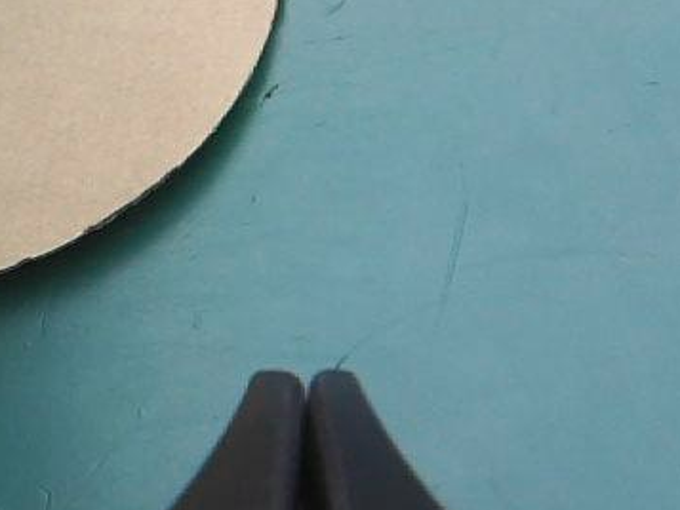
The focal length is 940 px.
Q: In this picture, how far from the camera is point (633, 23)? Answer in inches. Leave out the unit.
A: 10.2
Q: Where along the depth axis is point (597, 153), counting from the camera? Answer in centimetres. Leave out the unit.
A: 24.6
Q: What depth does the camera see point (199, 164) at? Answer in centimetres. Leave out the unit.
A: 24.4
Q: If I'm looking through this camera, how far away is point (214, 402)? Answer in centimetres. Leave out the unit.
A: 22.3
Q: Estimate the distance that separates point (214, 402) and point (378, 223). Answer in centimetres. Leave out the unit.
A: 6.0
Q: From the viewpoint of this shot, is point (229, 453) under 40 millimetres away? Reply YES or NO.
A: NO
